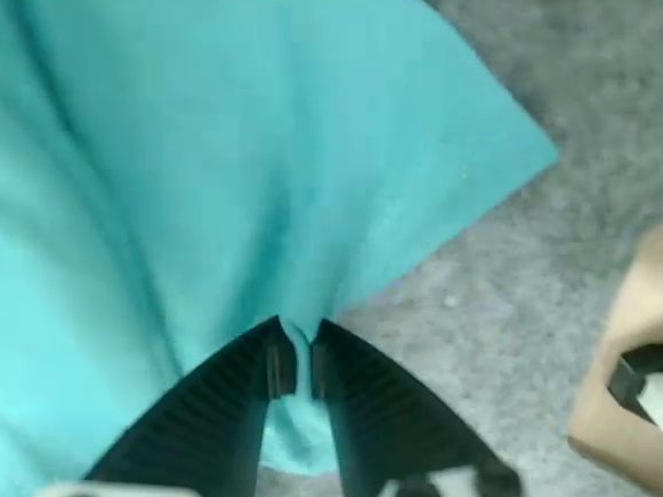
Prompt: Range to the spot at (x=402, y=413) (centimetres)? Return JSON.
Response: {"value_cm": 9.5}

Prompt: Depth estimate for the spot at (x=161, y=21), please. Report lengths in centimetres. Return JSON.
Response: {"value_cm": 9.5}

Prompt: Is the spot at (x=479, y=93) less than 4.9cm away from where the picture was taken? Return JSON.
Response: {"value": false}

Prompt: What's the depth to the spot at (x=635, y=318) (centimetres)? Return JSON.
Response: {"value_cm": 14.3}

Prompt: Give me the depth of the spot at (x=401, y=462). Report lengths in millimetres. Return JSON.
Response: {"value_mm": 84}

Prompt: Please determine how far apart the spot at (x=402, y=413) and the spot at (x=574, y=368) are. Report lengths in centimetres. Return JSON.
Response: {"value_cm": 7.4}

